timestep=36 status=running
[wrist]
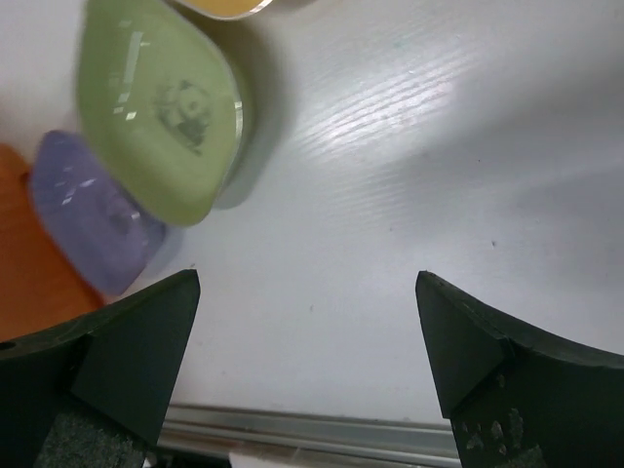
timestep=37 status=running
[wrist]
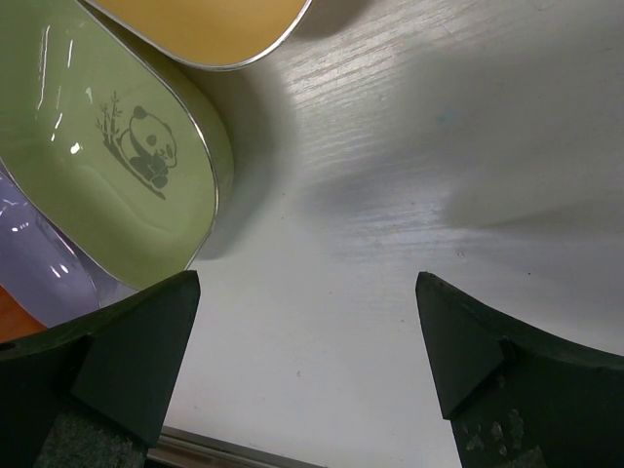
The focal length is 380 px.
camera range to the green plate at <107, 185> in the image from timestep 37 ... 24.7 centimetres
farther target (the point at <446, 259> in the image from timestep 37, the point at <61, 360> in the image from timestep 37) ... the point at <446, 259> in the image from timestep 37
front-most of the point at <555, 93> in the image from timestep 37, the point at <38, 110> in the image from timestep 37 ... the point at <555, 93> in the image from timestep 37
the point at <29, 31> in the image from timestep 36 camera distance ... 33.4 centimetres
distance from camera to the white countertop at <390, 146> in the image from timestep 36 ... 22.1 centimetres
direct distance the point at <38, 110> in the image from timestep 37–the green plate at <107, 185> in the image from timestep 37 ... 5.5 centimetres
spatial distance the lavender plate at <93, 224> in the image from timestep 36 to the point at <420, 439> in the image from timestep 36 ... 37.6 centimetres
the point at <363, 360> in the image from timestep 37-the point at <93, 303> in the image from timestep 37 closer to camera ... the point at <363, 360> in the image from timestep 37
